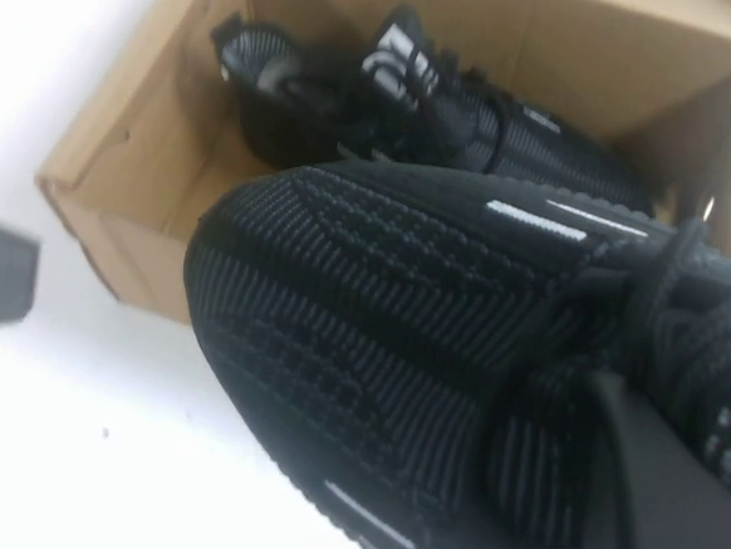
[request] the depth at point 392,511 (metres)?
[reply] It's about 0.124 m away.
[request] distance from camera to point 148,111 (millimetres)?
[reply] Roughly 416 mm.
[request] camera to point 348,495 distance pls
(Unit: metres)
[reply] That's 0.131 m.
